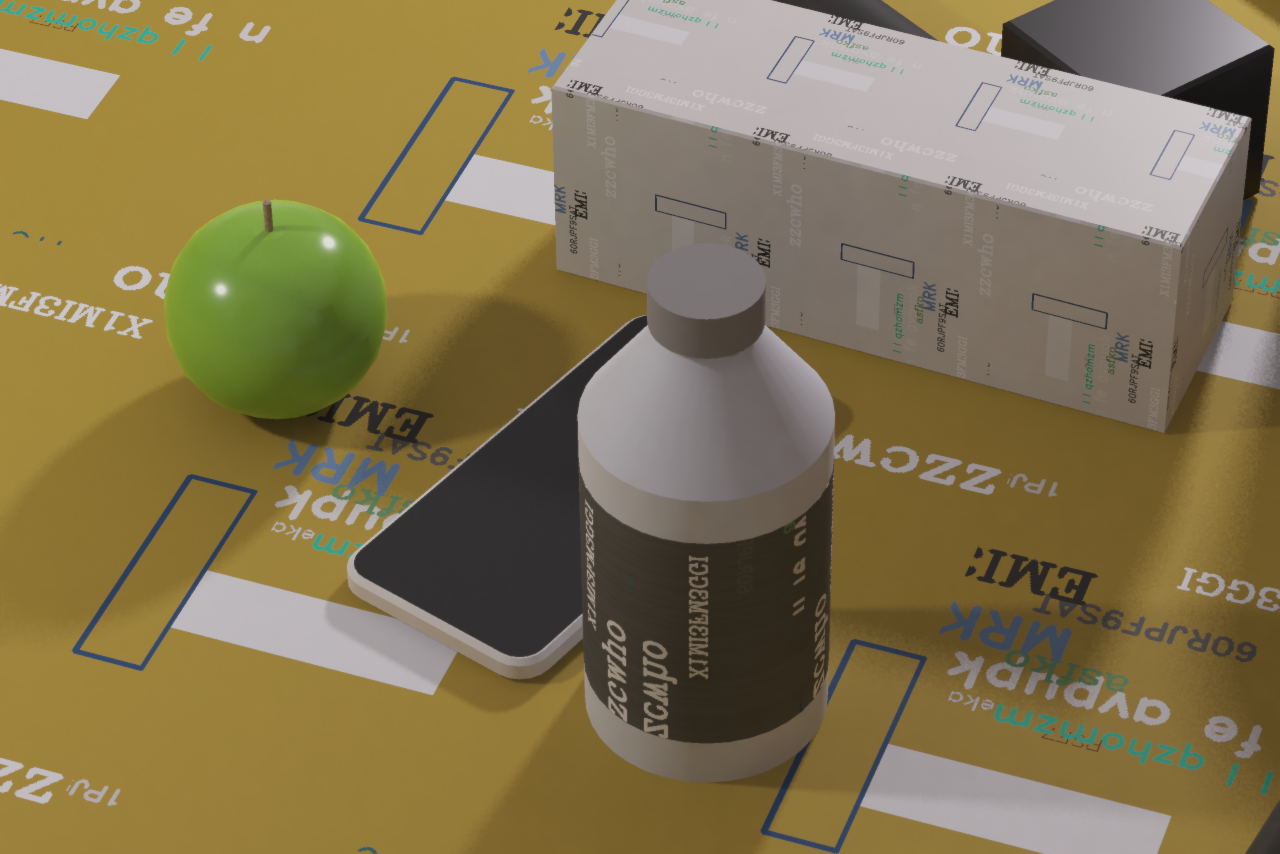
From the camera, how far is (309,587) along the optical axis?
4.041 feet

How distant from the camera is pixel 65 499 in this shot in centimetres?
126.0

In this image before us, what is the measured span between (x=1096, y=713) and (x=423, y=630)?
18.7 centimetres

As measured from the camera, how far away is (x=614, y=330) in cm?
131.4

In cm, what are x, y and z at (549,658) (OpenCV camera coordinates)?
(-2.5, 6.4, 120.2)

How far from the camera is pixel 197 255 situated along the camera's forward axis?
4.125 ft

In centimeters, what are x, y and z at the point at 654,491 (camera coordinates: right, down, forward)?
(0.4, 1.6, 110.8)

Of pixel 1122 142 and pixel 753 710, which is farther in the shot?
pixel 1122 142

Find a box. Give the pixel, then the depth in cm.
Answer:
[909, 195], 125.8 cm

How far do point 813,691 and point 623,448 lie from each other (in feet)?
0.339

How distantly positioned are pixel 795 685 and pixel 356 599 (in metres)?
0.139

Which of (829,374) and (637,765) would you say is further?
(829,374)

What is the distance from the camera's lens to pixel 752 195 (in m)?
1.283

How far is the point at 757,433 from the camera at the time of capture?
1106 mm

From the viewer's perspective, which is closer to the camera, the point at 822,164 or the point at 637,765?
the point at 637,765

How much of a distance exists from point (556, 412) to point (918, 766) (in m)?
0.168

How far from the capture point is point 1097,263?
1.245 meters

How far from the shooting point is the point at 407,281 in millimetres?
1332
